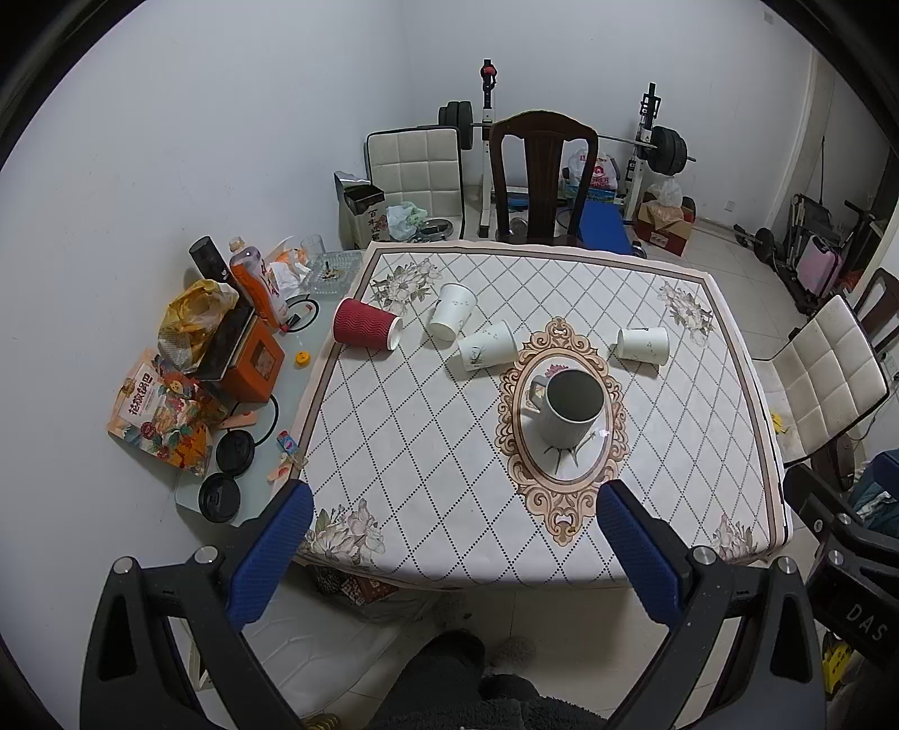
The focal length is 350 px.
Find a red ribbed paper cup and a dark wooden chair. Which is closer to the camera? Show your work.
Red ribbed paper cup: at (366, 324), depth: about 57.6 cm
Dark wooden chair: at (540, 174), depth: about 112.5 cm
Compare the depths: 57.6 < 112.5
Closer to the camera: red ribbed paper cup
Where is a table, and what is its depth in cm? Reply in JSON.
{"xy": [394, 427], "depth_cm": 54.0}
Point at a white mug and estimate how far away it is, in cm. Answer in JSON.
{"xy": [568, 406], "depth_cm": 47.3}
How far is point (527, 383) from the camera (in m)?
0.567
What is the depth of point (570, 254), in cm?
75.2
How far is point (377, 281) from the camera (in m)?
0.736
